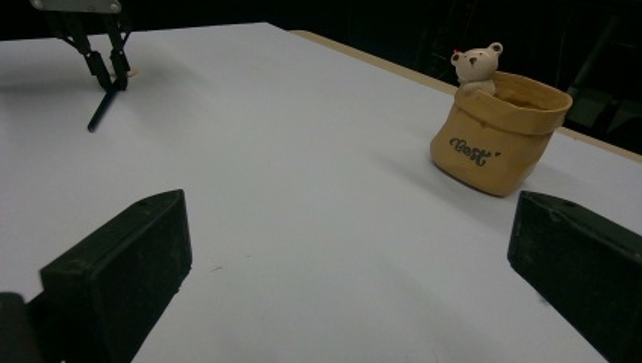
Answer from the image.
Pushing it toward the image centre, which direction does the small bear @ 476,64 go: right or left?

Left.

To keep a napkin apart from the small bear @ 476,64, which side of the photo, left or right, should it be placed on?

Left.

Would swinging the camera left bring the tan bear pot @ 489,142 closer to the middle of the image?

No.

